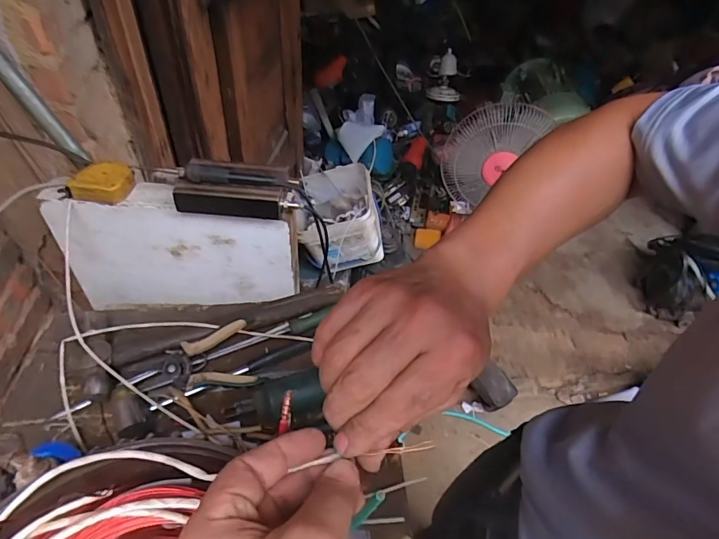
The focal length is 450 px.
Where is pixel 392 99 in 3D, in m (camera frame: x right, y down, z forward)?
(0.149, -0.770, 2.038)

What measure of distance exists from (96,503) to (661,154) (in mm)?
420

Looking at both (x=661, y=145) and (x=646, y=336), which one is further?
(x=646, y=336)

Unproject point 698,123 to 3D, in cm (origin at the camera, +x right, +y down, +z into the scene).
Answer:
(22.8, -9.8, 30.2)

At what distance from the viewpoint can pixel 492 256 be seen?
0.292 metres

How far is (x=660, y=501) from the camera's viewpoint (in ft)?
0.887

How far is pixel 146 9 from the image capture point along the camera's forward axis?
2.626 feet

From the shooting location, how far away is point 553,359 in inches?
60.38

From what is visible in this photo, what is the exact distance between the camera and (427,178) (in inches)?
79.42

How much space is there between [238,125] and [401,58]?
1.327 meters

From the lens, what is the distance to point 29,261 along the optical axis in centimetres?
86.1

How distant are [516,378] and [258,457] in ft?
4.655

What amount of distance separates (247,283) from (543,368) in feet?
3.816

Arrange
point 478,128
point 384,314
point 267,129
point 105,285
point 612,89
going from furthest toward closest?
point 612,89, point 478,128, point 267,129, point 105,285, point 384,314

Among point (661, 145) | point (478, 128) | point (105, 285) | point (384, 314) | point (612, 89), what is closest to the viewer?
point (384, 314)

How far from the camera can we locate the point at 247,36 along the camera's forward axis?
973 millimetres

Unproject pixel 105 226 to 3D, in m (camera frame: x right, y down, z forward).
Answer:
(-0.371, -0.063, 0.656)

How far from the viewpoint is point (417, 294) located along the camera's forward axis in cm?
23.1

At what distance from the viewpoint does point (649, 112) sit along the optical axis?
32.6cm

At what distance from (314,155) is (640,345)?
1366mm

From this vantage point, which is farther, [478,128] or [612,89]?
[612,89]

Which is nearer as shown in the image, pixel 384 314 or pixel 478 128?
pixel 384 314

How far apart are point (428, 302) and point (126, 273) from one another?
657 mm
